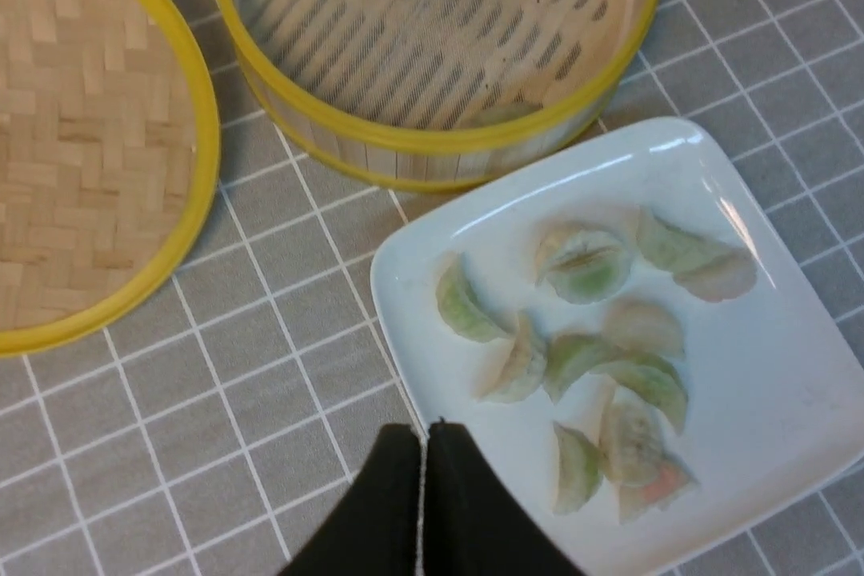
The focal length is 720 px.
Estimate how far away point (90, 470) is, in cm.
40.5
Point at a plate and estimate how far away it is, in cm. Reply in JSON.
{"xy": [782, 425], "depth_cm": 40.9}
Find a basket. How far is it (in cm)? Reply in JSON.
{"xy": [426, 90], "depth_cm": 43.7}
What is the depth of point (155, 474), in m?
0.404
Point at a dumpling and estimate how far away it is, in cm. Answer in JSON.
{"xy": [462, 314], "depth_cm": 40.5}
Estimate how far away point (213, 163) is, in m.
0.425
